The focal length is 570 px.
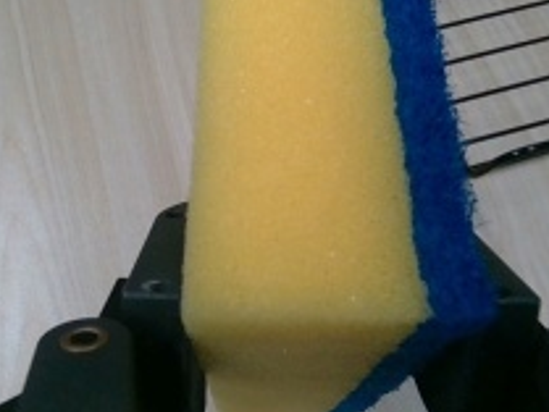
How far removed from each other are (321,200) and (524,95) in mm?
236

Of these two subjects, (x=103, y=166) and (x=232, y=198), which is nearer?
(x=232, y=198)

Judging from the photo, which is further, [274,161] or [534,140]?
[534,140]

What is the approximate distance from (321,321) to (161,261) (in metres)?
0.03

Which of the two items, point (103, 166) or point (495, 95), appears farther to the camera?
point (495, 95)

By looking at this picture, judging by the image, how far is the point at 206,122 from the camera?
6.8 cm

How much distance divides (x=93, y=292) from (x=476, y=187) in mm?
163

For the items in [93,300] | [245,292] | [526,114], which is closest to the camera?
[245,292]

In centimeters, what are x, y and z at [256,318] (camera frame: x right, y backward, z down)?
(-0.2, -6.0, 1.2)

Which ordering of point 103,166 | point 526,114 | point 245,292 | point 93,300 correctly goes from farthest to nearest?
point 526,114, point 103,166, point 93,300, point 245,292

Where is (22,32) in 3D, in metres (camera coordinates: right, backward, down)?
(-0.123, -0.271, -0.085)

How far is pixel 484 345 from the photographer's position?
0.07 m

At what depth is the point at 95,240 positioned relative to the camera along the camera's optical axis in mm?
226

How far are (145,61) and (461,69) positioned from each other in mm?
149

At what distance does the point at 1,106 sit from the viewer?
252mm

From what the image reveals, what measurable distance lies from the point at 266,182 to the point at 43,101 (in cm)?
22.1

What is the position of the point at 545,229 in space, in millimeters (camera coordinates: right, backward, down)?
(110, -238, 10)

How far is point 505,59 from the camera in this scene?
0.903ft

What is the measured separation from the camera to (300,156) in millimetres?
67

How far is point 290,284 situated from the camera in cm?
6.1

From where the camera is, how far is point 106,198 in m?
0.23

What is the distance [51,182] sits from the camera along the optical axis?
237 millimetres
